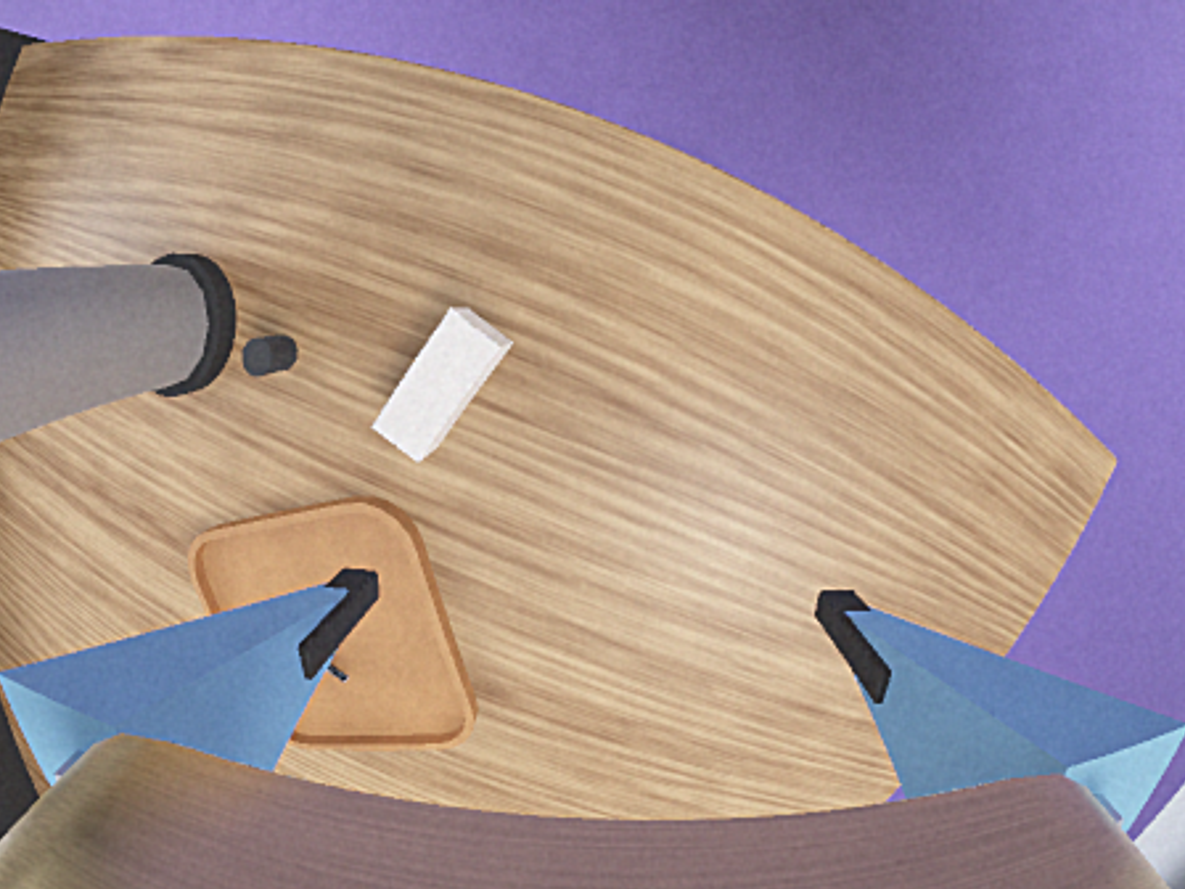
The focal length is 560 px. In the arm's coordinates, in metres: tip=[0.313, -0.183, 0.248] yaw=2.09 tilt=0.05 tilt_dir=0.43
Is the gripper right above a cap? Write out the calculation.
Cap: pixel (268, 355)
Going straight down, the gripper lands at: (606, 425)
Error right in the image ≈ -0.181 m
Error up in the image ≈ 0.040 m
Image right, in the arm's axes = (cos(yaw), sin(yaw)) = (cos(2.09), sin(2.09)) = (-0.496, 0.868)
Image up, in the arm's axes = (-sin(yaw), cos(yaw)) = (-0.868, -0.496)
Move = error right × image right + error up × image up = -0.181 × (-0.496, 0.868) + 0.040 × (-0.868, -0.496) = (0.055, -0.177) m
New position = tip + move = (0.313, -0.183) + (0.055, -0.177) = (0.368, -0.360) m
Distance to move = √(0.055² + (-0.177)²) = 0.185 m
Lined up (within 0.02 m)? 0.185 ≥ 0.02, so no
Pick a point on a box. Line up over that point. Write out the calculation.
Box: pixel (440, 382)
Going straight down, the gripper lands at: (606, 425)
Error right in the image ≈ -0.080 m
Error up in the image ≈ 0.025 m
Image right, in the arm's axes = (cos(yaw), sin(yaw)) = (cos(2.09), sin(2.09)) = (-0.496, 0.868)
Image up, in the arm's axes = (-sin(yaw), cos(yaw)) = (-0.868, -0.496)
Move = error right × image right + error up × image up = -0.080 × (-0.496, 0.868) + 0.025 × (-0.868, -0.496) = (0.018, -0.082) m
New position = tip + move = (0.313, -0.183) + (0.018, -0.082) = (0.331, -0.265) m
Distance to move = √(0.018² + (-0.082)²) = 0.084 m
Lined up before moving (within 0.02 m)? 0.084 ≥ 0.02, so no
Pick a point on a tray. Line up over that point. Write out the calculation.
Tray: pixel (387, 646)
Going straight down, the gripper lands at: (606, 425)
Error right in the image ≈ -0.137 m
Error up in the image ≈ -0.149 m
Image right, in the arm's axes = (cos(yaw), sin(yaw)) = (cos(2.09), sin(2.09)) = (-0.496, 0.868)
Image up, in the arm's axes = (-sin(yaw), cos(yaw)) = (-0.868, -0.496)
Move = error right × image right + error up × image up = -0.137 × (-0.496, 0.868) + (-0.149) × (-0.868, -0.496) = (0.197, -0.045) m
New position = tip + move = (0.313, -0.183) + (0.197, -0.045) = (0.510, -0.228) m
Distance to move = √(0.197² + (-0.045)²) = 0.202 m
Lined up before moving (within 0.02 m)? 0.202 ≥ 0.02, so no
